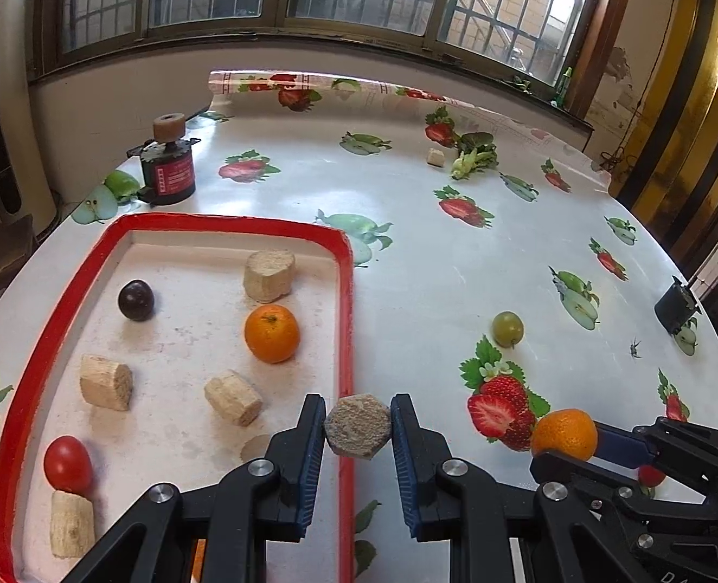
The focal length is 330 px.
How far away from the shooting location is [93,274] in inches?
7.93

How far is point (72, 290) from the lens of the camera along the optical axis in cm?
17.8

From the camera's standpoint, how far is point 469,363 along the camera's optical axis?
0.767 feet

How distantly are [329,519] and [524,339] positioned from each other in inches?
8.39

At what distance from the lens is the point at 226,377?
0.167 metres

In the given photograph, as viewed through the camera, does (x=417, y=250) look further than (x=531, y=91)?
No

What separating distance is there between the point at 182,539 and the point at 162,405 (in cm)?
13.3

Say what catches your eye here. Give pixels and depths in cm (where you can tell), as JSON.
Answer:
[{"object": "grey-brown hexagonal chunk", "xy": [357, 425], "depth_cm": 10.8}, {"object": "small tan cube", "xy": [434, 156], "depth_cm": 46.7}, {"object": "black-and-red canister", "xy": [167, 171], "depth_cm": 28.1}, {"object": "red tomato", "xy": [67, 463]}, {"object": "red-rimmed white tray", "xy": [346, 309], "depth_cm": 21.5}, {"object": "leafy green vegetable", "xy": [474, 155], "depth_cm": 47.6}]

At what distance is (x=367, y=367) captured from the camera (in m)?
0.216

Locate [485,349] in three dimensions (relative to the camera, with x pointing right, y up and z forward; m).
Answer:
(0.099, -0.044, 0.246)

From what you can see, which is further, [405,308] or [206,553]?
[405,308]

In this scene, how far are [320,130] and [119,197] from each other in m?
0.327

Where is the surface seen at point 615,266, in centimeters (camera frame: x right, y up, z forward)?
(40.3, 4.9, 41.3)

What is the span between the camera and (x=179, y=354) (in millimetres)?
192

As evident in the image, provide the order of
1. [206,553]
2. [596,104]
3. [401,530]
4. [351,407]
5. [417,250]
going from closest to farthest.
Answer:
[206,553]
[351,407]
[401,530]
[417,250]
[596,104]

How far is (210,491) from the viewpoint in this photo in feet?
0.229

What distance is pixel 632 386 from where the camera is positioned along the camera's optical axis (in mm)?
249

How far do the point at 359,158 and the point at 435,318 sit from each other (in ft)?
0.929
